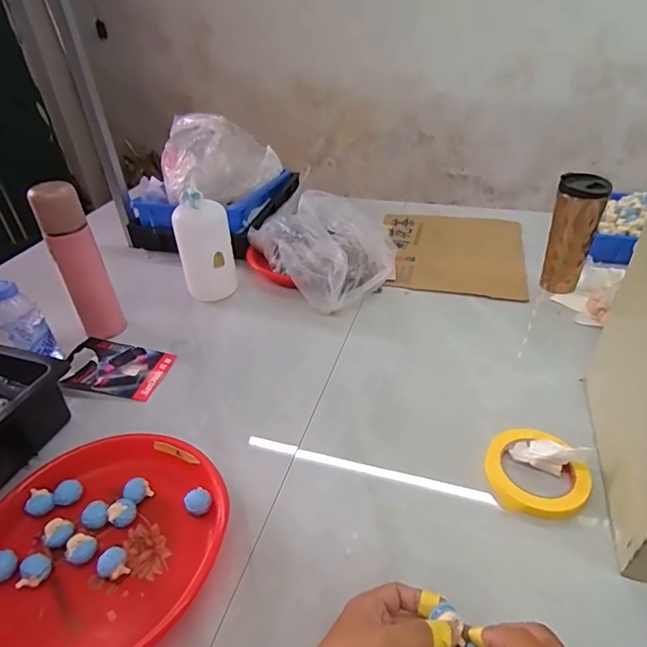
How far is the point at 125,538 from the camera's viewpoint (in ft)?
1.591

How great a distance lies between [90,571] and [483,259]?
0.813m

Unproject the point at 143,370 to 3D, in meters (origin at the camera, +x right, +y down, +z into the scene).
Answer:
(-0.272, 0.070, 0.692)

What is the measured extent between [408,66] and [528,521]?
1922mm

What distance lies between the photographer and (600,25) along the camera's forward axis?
164.9 cm

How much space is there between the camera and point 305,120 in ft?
7.090

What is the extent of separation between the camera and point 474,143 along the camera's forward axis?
2.023 metres

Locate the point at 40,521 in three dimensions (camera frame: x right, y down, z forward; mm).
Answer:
(-310, 217, 503)

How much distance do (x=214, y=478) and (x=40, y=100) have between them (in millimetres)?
2567

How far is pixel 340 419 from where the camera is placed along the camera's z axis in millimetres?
617

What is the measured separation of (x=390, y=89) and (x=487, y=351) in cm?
162.0

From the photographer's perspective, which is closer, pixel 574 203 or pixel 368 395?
pixel 368 395

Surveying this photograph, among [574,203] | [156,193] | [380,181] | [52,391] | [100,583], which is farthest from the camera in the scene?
[380,181]

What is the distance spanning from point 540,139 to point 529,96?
0.178 meters

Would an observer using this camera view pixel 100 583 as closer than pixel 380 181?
Yes

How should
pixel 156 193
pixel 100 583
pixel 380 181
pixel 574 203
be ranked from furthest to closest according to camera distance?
pixel 380 181
pixel 156 193
pixel 574 203
pixel 100 583

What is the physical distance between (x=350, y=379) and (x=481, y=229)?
53.8 centimetres

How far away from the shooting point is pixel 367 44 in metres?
1.940

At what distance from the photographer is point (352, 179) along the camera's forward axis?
2.218 meters

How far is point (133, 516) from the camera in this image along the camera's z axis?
50.0 centimetres

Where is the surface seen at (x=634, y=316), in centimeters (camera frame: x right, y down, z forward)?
(34.6, -0.8, 51.0)

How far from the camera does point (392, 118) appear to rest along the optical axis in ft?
6.651

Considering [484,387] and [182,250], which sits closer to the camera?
[484,387]
